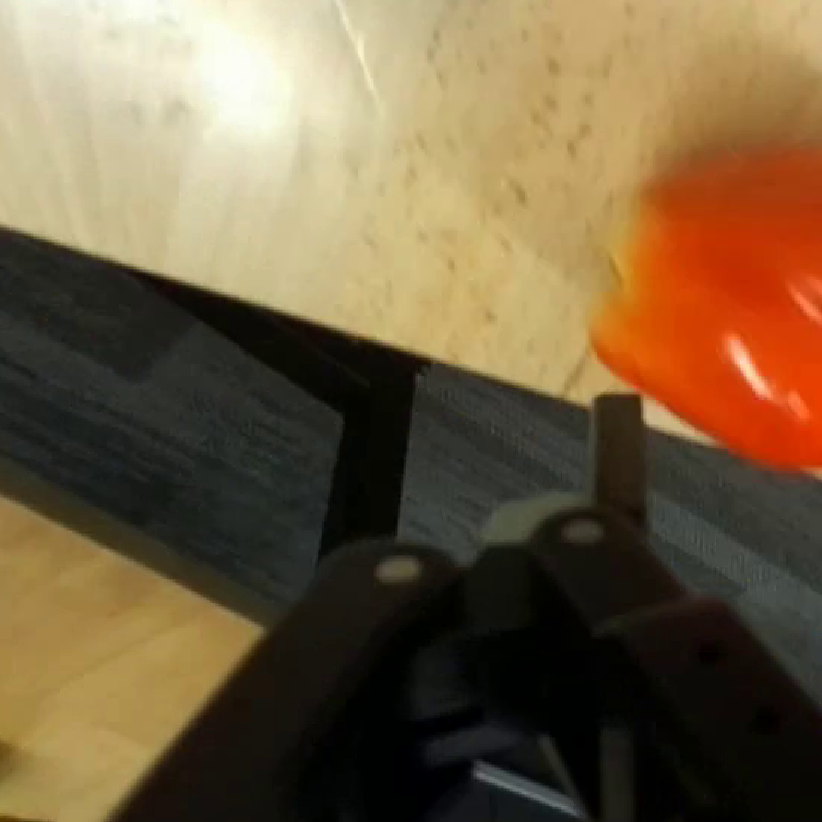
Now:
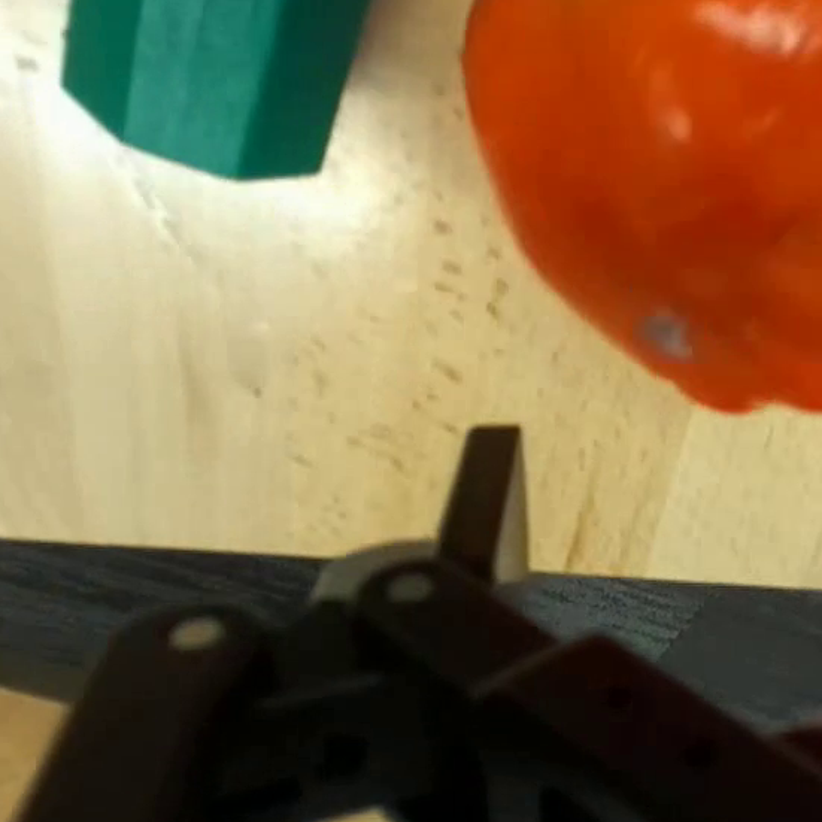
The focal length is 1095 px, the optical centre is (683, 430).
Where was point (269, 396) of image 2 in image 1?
[363, 178]
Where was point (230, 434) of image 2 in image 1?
[320, 204]
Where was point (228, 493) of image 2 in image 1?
[302, 257]
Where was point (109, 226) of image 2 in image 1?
out of view
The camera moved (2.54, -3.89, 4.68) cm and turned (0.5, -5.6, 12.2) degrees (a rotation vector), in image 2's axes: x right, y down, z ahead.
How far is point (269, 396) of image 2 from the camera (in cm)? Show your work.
Match in image 1: (363, 178)
Lens distortion: small
With the camera's turn undone = (363, 178) rotated by (-0.5, 5.6, -12.2) degrees = (433, 254)
Disparity in x = 433 - 269 = 164 px
Pixels from centre = 433 - 683 = -250 px
Depth = (focal length × move right - pixels from centre × move ahead) / disparity = (1095 × 2.54 - (-250) × 4.68) / 164 = (2781.3 - (-1170)) / 164 = 3951.3 / 164 = 24.1 cm
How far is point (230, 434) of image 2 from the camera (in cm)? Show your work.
Match in image 1: (320, 204)
Lens distortion: small
With the camera's turn undone = (320, 204) rotated by (-0.5, 5.6, -12.2) degrees = (398, 288)
Disparity in x = 398 - 230 = 168 px
Pixels from centre = 398 - 683 = -285 px
Depth = (focal length × move right - pixels from centre × move ahead) / disparity = (1095 × 2.54 - (-285) × 4.68) / 168 = (2781.3 - (-1333.8)) / 168 = 4115.1 / 168 = 24.5 cm
